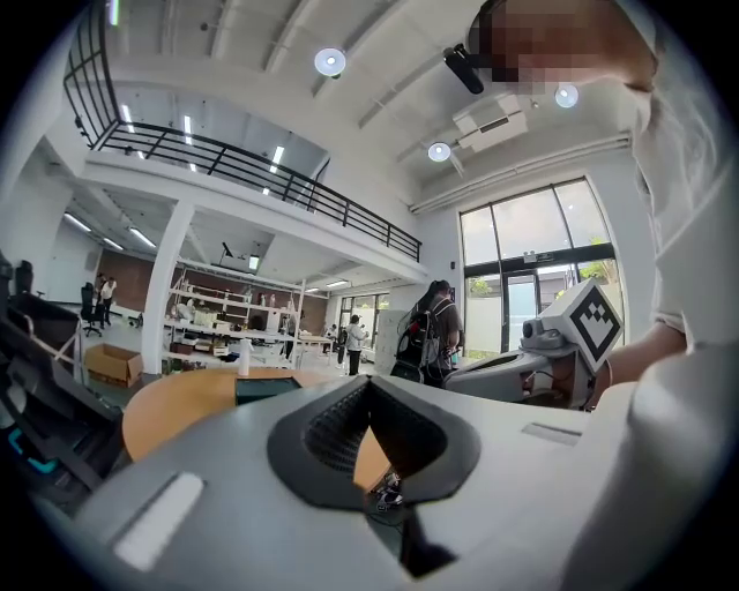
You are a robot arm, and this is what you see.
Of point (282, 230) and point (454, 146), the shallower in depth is point (282, 230).
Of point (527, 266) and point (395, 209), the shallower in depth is point (527, 266).
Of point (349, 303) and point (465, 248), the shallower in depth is point (465, 248).
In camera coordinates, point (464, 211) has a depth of 4.41 m.
